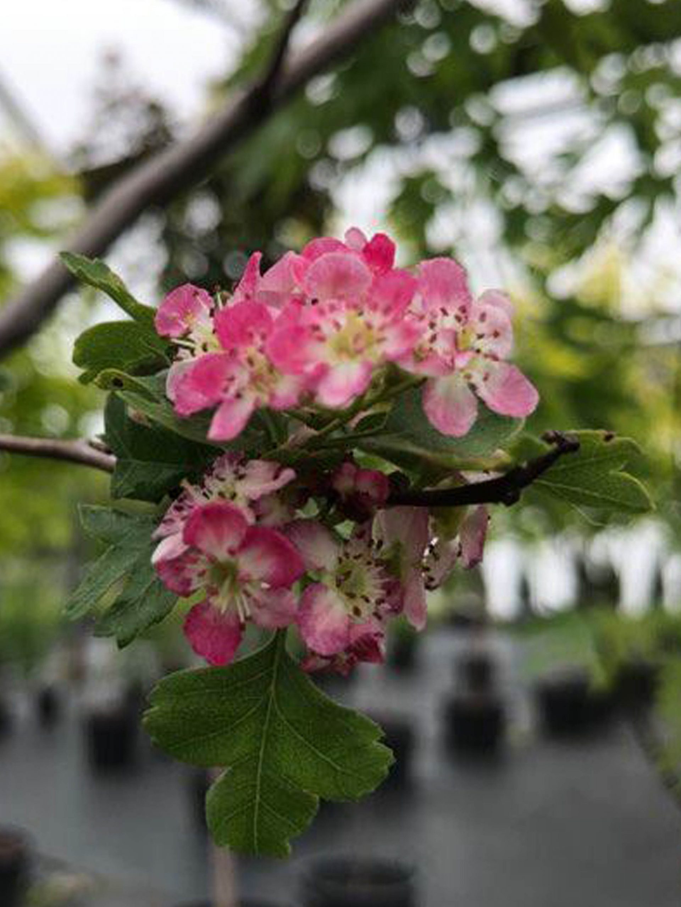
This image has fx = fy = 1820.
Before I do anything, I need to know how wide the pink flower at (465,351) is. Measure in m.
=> 0.015 metres
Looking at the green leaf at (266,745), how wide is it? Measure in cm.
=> 3.3 centimetres
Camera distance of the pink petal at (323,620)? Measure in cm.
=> 24.0 centimetres
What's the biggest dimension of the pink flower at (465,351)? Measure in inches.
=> 0.9 inches
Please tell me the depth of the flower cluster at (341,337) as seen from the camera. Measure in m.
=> 0.229 metres
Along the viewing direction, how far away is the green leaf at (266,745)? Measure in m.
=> 0.256 metres
